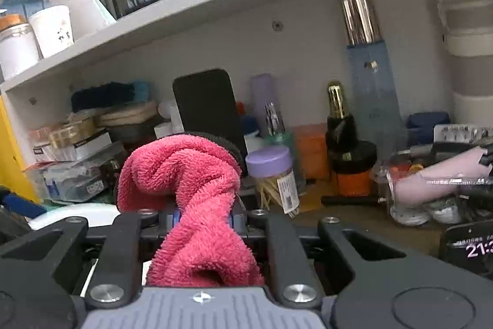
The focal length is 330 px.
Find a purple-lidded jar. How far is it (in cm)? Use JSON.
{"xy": [269, 166], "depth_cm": 31.0}
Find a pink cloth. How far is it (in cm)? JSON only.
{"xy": [201, 253], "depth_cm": 8.3}
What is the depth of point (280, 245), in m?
0.08
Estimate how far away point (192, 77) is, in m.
0.34
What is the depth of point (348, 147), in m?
0.35
